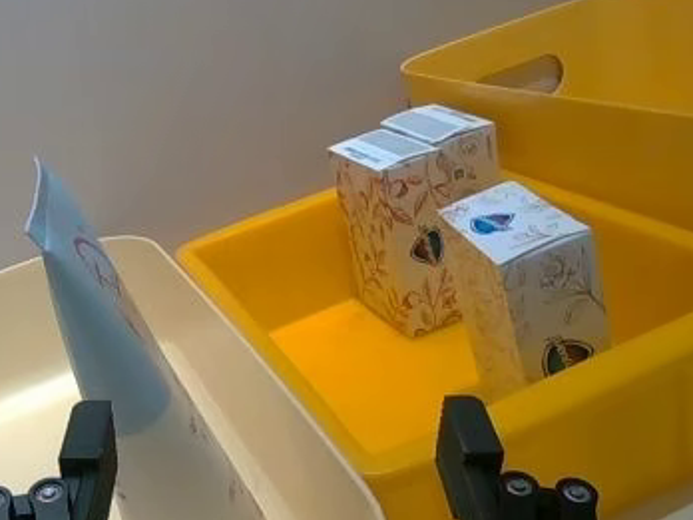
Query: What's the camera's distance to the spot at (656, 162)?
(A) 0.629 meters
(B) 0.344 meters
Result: (B) 0.344 meters
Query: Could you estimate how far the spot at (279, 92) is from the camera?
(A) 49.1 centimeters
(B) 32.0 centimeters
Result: (A) 49.1 centimeters
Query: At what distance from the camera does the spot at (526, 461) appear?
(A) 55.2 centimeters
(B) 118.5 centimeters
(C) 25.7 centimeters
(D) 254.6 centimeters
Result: (C) 25.7 centimeters
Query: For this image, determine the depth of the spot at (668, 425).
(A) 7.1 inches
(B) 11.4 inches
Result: (B) 11.4 inches
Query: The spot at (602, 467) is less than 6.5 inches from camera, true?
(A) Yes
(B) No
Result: (B) No
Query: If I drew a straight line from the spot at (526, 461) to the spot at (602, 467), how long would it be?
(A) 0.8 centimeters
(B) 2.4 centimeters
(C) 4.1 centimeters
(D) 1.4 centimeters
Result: (C) 4.1 centimeters
